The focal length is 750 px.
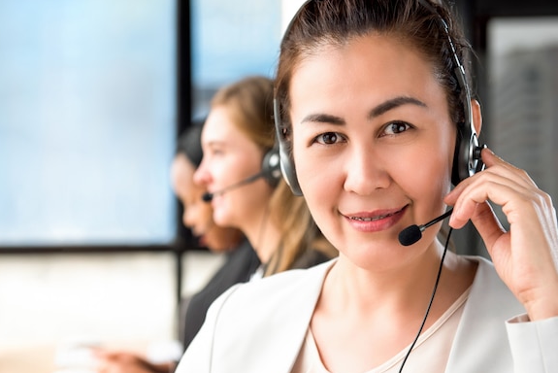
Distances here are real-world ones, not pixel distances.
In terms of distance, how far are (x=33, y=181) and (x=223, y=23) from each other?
128 centimetres

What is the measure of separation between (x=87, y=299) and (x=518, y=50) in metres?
2.39

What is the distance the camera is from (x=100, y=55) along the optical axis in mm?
3845

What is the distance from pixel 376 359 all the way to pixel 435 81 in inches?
16.1

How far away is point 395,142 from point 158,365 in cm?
137

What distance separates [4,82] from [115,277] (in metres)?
1.14

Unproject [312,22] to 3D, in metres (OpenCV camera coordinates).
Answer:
(0.05, -0.25, 1.14)

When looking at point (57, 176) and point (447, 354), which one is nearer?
point (447, 354)

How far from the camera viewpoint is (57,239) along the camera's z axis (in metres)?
3.90

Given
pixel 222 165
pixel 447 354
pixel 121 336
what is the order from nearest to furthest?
1. pixel 447 354
2. pixel 222 165
3. pixel 121 336

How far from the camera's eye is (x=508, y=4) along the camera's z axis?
3235 mm

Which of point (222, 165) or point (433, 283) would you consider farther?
point (222, 165)

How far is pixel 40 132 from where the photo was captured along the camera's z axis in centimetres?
384

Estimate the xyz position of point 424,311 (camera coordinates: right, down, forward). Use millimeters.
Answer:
(217, 186, 1119)

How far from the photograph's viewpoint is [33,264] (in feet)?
12.8

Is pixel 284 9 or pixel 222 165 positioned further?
pixel 284 9

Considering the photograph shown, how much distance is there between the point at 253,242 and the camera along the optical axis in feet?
7.38

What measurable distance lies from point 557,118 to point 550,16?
17.5 inches

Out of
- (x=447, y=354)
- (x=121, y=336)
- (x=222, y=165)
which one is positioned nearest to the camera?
(x=447, y=354)

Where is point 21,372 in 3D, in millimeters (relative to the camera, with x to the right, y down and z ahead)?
(-920, 665, 2691)

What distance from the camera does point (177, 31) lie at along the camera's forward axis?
3.89 m

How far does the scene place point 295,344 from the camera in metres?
1.14

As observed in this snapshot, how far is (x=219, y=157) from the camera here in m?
2.19
